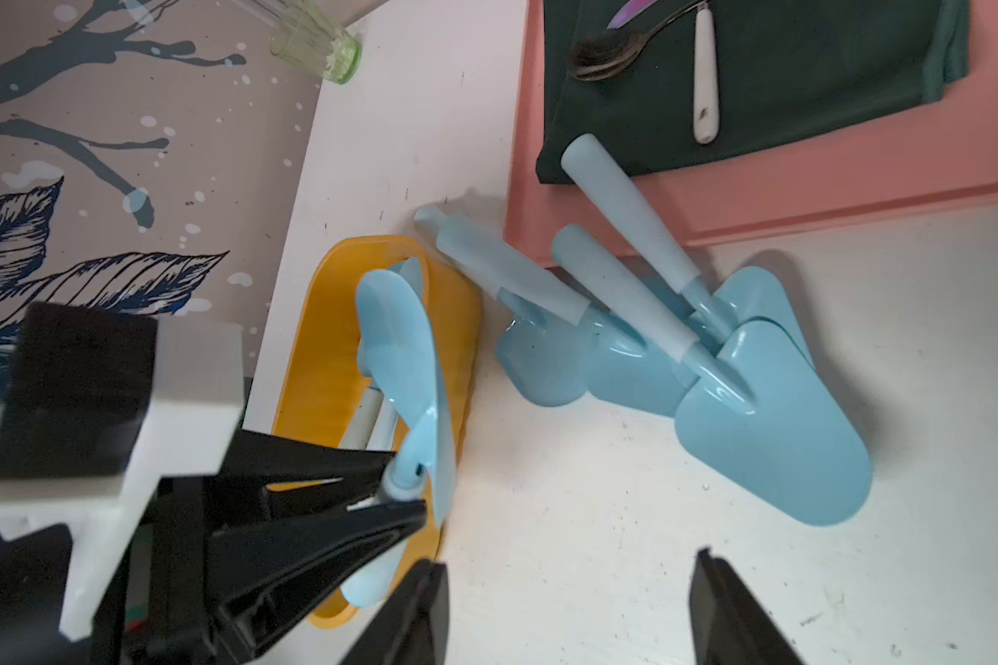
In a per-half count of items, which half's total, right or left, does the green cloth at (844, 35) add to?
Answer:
right
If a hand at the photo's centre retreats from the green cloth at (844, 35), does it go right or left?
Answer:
left
